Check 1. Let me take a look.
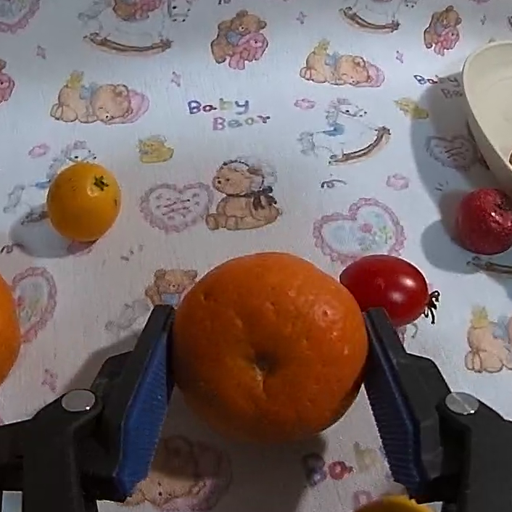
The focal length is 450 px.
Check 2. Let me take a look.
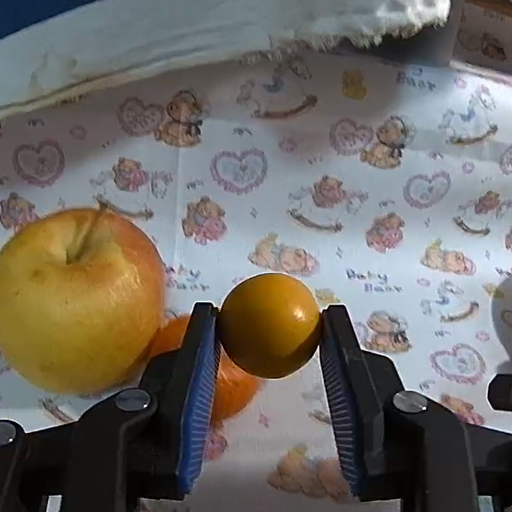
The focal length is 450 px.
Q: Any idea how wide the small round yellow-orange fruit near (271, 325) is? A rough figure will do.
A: 27 millimetres.
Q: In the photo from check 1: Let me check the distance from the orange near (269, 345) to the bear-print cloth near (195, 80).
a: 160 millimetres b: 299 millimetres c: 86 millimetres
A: a
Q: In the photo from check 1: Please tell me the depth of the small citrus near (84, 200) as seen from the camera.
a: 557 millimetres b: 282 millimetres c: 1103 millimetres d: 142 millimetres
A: d
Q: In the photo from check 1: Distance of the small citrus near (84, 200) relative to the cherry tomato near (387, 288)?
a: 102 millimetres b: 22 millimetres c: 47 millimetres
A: a
